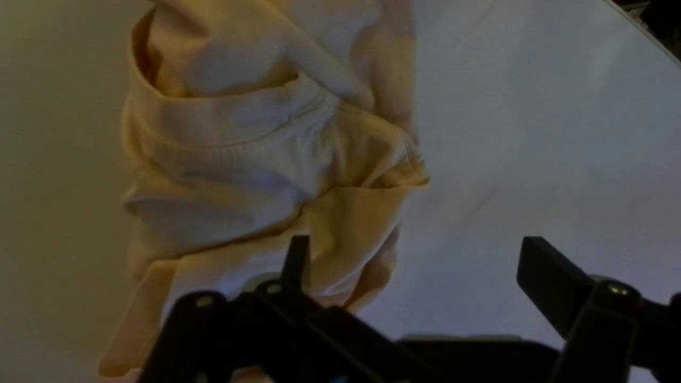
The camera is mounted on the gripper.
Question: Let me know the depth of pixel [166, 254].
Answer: 7.9 in

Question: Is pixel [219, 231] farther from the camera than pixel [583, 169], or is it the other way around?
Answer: pixel [583, 169]

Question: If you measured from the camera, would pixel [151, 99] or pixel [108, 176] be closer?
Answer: pixel [151, 99]

